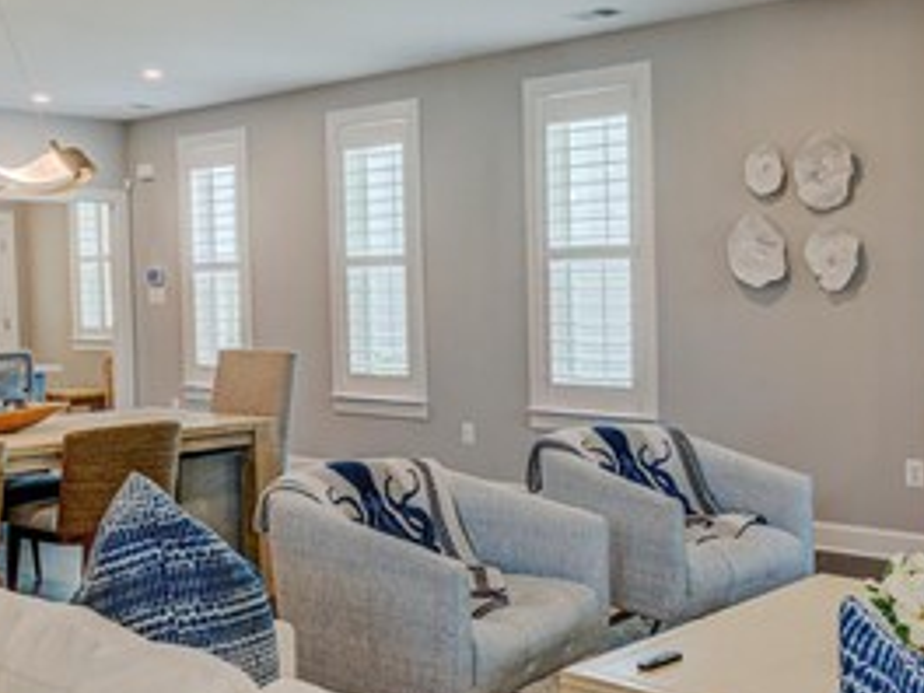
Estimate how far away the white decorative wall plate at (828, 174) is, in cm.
575.4
